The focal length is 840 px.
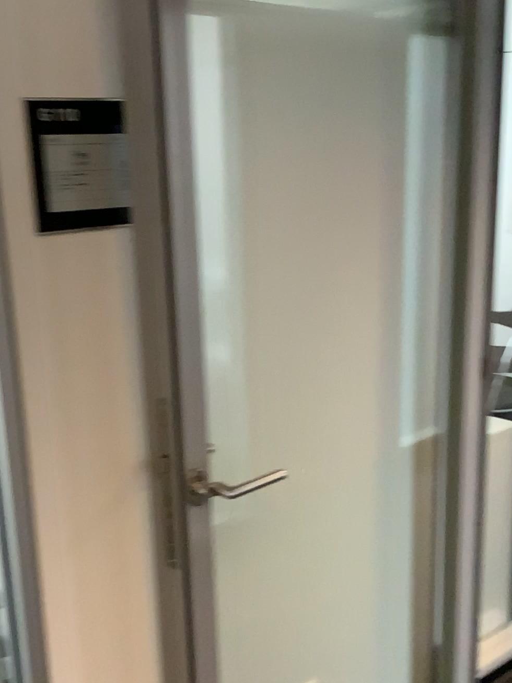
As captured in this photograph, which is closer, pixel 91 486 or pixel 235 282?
pixel 91 486

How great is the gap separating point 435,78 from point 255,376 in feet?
2.57

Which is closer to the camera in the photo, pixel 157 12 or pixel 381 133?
pixel 157 12

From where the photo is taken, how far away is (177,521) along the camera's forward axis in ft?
5.04

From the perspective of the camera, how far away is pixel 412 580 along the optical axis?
2138 millimetres

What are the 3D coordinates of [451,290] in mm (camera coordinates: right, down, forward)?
(477, -124, 2083)

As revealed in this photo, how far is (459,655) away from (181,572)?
1.02m

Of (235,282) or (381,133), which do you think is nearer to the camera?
(235,282)

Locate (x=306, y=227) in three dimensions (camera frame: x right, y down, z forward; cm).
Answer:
(11, -24, 179)

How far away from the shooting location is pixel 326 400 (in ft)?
6.33

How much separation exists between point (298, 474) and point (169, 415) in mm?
463

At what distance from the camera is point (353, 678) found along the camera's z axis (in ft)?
7.10

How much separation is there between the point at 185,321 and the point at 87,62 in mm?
461

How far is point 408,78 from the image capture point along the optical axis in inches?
73.6

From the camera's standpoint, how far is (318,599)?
2025mm

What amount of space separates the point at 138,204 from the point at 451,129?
0.91 meters

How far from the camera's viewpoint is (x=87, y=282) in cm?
143

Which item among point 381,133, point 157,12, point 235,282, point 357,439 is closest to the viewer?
point 157,12

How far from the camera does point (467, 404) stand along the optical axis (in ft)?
7.12

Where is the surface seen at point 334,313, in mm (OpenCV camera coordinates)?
(175, -62, 1897)

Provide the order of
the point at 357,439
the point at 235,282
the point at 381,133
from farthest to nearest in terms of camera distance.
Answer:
the point at 357,439, the point at 381,133, the point at 235,282

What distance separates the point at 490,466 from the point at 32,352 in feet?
5.79

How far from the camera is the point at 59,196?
138 cm
